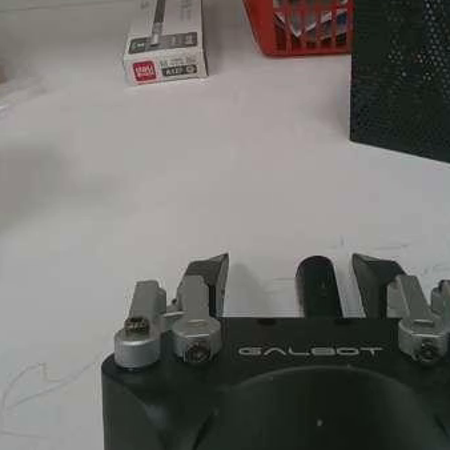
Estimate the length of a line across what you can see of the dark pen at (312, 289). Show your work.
Actual size ≈ 1.6 cm
Edge pixels: (296, 292), (336, 285)
Size in pixels = √((336 − 296)² + (292 − 285)²) = 41 px
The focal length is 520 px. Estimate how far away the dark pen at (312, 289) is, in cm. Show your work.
Depth = focal length × actual size / size in pixels = 520 × 1.6 / 41 = 20.3 cm
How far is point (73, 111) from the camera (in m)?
0.353
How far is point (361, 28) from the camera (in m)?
0.260
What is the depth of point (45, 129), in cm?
33.6
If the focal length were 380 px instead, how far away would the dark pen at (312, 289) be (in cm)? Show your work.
Depth = focal length × actual size / size in pixels = 380 × 1.6 / 41 = 14.8 cm
